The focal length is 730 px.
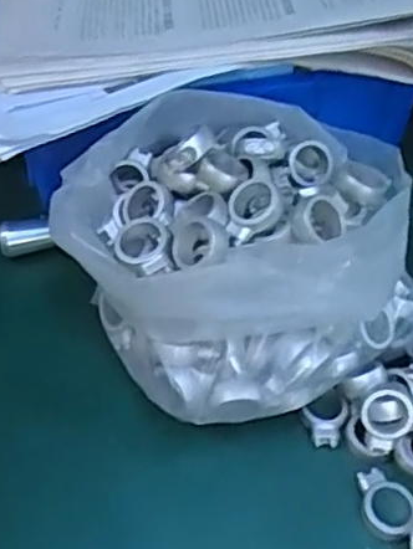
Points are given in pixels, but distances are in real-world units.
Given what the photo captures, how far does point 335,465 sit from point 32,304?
200mm

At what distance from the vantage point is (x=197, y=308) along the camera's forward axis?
12.95 inches

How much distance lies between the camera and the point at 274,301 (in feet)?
1.063

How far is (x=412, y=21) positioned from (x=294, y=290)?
19.6 centimetres

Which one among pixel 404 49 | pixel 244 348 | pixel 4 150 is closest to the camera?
pixel 244 348

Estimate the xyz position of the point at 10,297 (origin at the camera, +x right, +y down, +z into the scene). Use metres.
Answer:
(-0.119, 0.014, 0.449)

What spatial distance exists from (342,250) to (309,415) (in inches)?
4.26

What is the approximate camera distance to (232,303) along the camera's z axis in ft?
1.068

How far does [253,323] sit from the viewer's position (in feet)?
1.081

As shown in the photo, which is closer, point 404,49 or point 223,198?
point 223,198

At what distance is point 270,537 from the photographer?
360mm

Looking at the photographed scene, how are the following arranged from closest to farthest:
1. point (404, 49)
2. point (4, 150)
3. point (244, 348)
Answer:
point (244, 348)
point (4, 150)
point (404, 49)

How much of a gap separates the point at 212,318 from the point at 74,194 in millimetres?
99

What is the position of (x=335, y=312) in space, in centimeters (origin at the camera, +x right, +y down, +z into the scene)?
(5.8, 1.7, 32.8)

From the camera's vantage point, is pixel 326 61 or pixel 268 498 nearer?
pixel 268 498

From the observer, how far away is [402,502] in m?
0.359

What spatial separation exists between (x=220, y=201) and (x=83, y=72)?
13.5cm

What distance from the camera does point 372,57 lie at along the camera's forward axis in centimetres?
42.9

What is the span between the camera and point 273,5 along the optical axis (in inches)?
17.32

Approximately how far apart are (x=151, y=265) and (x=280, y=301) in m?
0.060

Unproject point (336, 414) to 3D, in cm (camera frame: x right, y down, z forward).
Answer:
(6.8, 7.3, 39.0)

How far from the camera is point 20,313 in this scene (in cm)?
44.3

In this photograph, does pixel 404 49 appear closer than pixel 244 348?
No
